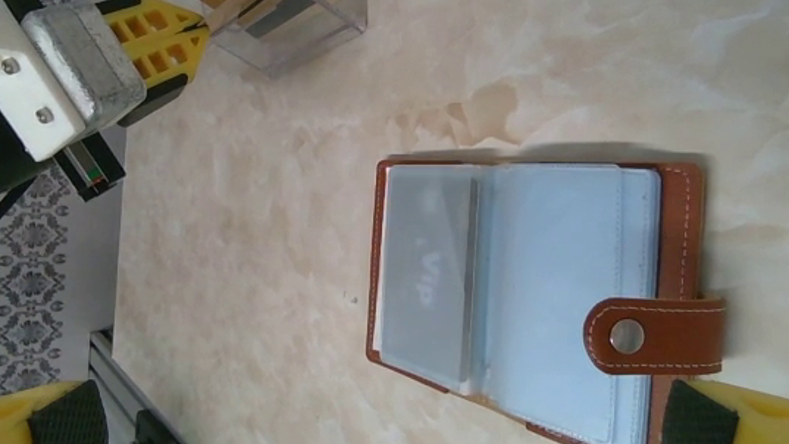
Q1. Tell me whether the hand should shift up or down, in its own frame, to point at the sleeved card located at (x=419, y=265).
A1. Down

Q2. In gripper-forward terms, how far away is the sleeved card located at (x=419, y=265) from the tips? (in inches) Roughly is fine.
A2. 6 inches

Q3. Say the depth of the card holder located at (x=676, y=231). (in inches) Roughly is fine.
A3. 7 inches

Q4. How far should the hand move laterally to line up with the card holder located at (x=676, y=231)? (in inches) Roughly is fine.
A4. Right 4 inches

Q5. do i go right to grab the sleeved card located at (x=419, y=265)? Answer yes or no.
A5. Yes

